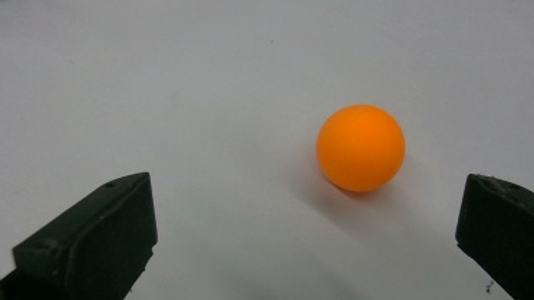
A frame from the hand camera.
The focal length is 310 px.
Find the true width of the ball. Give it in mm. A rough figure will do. 39 millimetres
